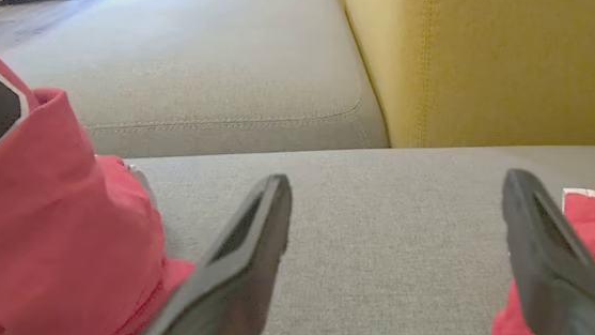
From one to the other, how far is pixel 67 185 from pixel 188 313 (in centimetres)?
15.7

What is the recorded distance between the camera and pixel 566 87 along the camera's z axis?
54.5 cm

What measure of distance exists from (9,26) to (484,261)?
2.843 meters

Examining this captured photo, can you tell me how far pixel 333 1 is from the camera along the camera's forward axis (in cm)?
122.1

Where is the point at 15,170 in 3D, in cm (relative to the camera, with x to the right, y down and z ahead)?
(-10.0, 0.1, 20.7)

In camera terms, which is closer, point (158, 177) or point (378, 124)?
point (158, 177)

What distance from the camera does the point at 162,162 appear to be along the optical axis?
1.540ft

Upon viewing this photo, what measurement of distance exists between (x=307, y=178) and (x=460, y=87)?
0.246 meters

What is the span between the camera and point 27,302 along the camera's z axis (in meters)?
0.207

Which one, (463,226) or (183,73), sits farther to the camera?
(183,73)

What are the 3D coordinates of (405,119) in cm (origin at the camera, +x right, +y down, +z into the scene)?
(13.0, -5.8, 62.6)

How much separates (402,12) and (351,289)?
1.267 feet

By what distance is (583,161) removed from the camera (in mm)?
435

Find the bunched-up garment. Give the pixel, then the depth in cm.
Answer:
(26,201), 20.9 cm

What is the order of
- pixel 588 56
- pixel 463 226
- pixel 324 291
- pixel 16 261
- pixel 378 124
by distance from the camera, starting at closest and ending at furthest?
pixel 16 261, pixel 324 291, pixel 463 226, pixel 588 56, pixel 378 124

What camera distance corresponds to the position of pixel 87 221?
0.725ft

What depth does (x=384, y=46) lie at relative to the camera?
26.76 inches

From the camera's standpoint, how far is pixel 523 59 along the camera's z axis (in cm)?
53.3
